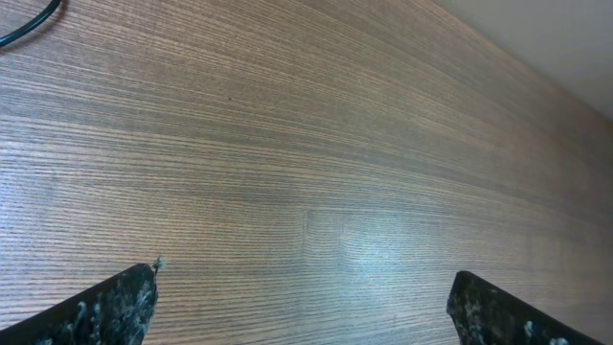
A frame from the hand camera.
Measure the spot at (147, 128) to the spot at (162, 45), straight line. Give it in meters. Approx. 0.060 m.
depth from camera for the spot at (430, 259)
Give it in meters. Approx. 0.322 m.
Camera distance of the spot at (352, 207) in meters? Approx. 0.278 m.
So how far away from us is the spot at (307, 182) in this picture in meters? Approx. 0.256 m.
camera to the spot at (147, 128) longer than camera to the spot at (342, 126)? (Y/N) N.
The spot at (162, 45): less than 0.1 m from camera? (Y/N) N.
